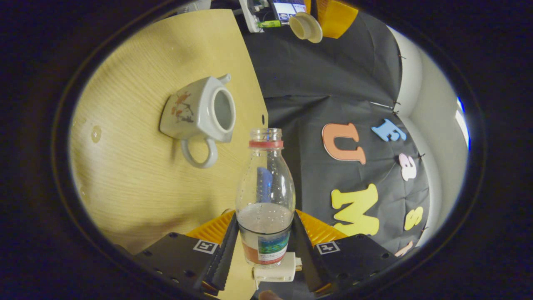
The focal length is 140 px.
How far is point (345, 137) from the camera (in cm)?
65.3
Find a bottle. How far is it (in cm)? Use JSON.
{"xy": [265, 200], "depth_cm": 10.7}
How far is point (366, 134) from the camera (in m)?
0.62
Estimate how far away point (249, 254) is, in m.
0.12
